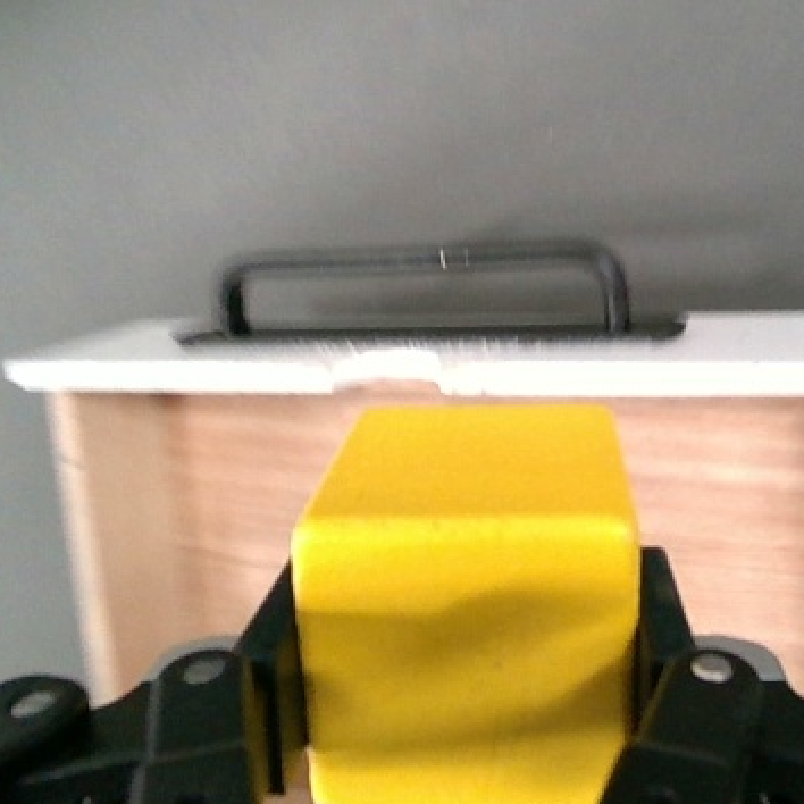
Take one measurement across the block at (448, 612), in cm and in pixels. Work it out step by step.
Real size: about 4.9 cm
Endpoints: (296, 612), (639, 612)
Apparent size = 639 - 296 = 343 px
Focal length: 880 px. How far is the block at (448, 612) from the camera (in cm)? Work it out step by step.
Depth = focal length * real size / apparent size = 880 * 4.9 / 343 = 12.6 cm
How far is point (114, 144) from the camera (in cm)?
50.2
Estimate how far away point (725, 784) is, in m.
0.09
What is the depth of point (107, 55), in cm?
48.9
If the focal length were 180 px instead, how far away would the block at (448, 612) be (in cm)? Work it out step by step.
Depth = focal length * real size / apparent size = 180 * 4.9 / 343 = 2.6 cm
